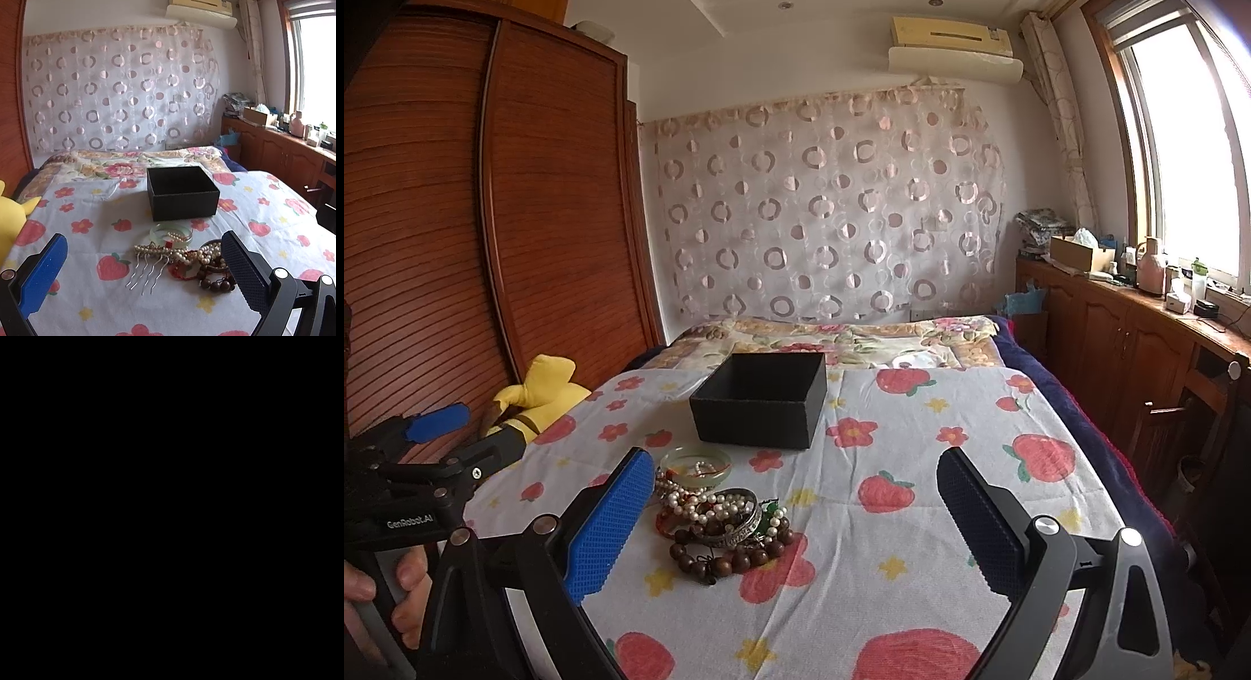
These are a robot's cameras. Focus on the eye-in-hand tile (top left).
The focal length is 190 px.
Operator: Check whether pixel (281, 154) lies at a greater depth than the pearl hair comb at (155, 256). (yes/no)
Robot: Yes.
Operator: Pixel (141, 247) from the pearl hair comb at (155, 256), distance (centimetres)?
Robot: 2.5 centimetres.
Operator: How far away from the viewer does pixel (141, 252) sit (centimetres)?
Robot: 26.4 centimetres.
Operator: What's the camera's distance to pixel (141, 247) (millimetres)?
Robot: 267 millimetres.
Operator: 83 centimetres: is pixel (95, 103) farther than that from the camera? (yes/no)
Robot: Yes.
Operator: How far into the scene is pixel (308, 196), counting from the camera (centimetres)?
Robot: 91.1 centimetres.
